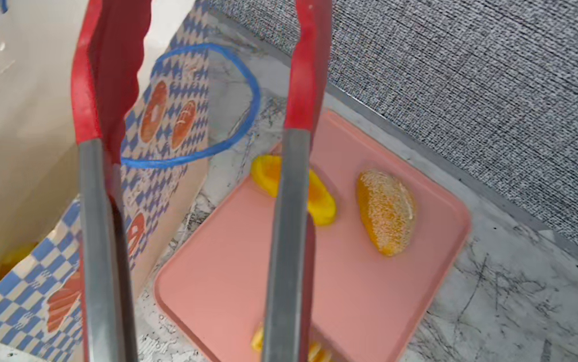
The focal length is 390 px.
Input: Give me the depth of the point at 372,332. (in centimeters) Number only.
Output: 49.6
Input: Find the distance between the point at 510,62 and the camera. (in centimeters) Number only.
Output: 55.6
Input: Depth estimate for the point at 561,76, please. (in centimeters) Number only.
Output: 54.1
Input: the point at 229,258 or the point at 228,151 nearer to camera
Output: point at 229,258
Input: depth of the point at 483,33
(in centimeters) Number only.
Output: 55.0
Input: What's the camera depth reading for the point at 14,155? (in centimeters) Number only.
Output: 32.2
Input: How much is the distance from the point at 372,332 to the point at 14,155? (in centimeters) Number only.
Output: 44.1
